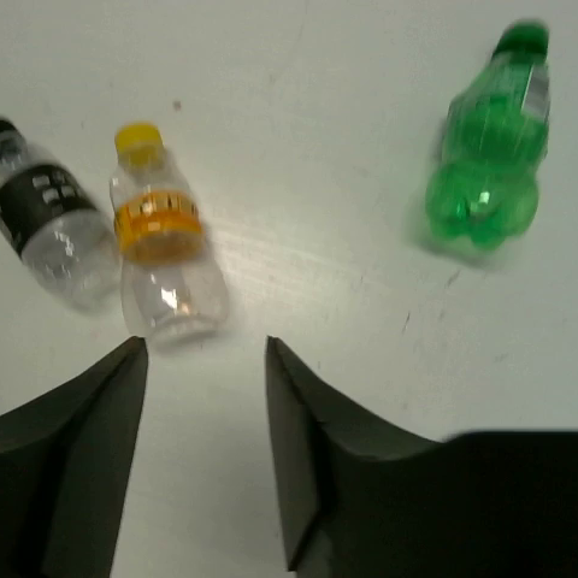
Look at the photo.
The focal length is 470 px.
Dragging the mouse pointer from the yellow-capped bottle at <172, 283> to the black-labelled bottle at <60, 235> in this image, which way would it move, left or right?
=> left
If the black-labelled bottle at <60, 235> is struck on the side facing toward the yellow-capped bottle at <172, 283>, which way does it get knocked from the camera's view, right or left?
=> left
